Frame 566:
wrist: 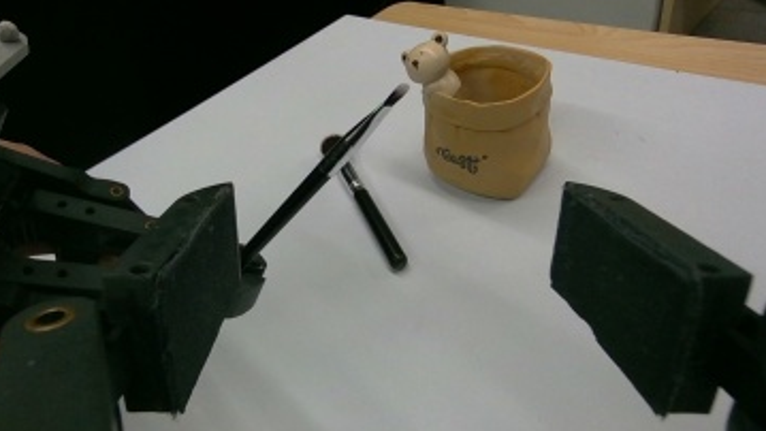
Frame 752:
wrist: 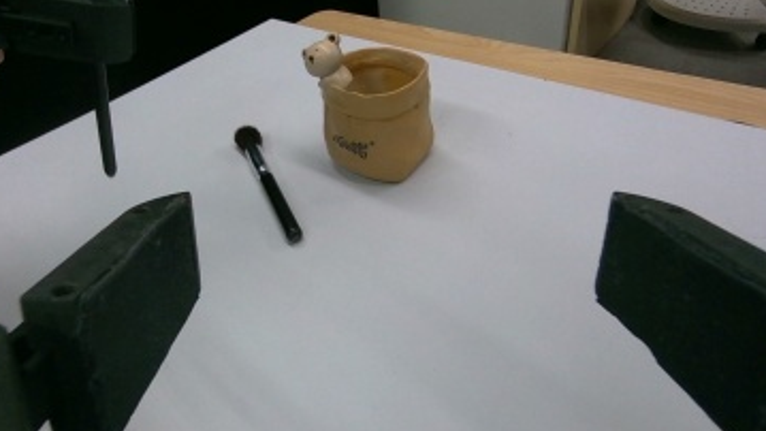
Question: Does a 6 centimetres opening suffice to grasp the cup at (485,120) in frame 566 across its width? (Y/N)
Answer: N.

